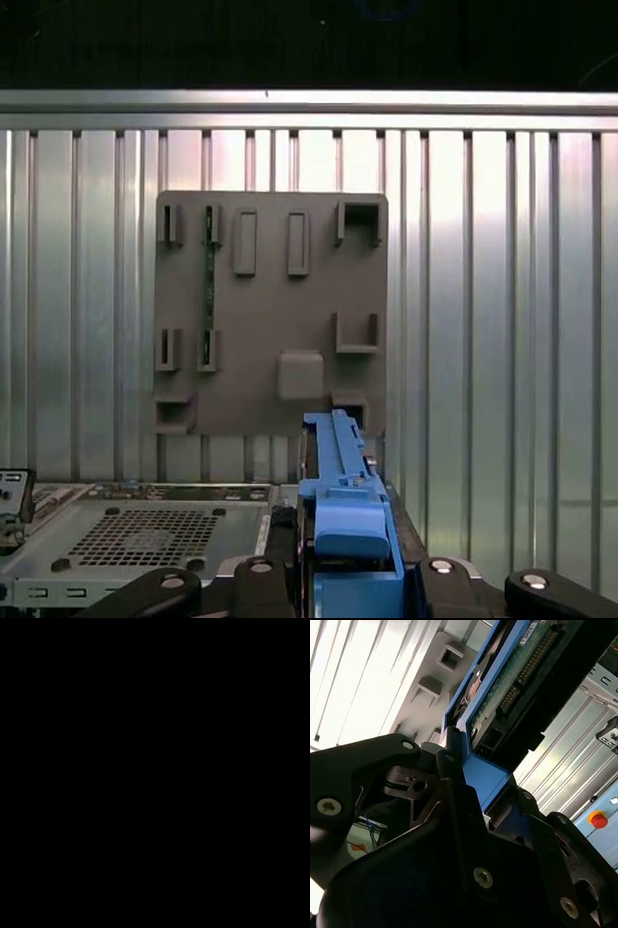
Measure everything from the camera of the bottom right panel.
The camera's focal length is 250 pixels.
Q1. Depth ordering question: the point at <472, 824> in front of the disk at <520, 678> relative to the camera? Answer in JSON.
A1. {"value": true}

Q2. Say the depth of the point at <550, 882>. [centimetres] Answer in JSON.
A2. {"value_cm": 7.9}

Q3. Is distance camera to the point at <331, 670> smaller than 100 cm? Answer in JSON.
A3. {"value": true}

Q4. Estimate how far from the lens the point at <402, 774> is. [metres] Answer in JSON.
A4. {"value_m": 0.108}

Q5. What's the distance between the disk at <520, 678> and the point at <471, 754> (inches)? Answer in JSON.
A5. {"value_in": 1.7}

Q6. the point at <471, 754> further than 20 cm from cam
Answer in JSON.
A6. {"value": false}

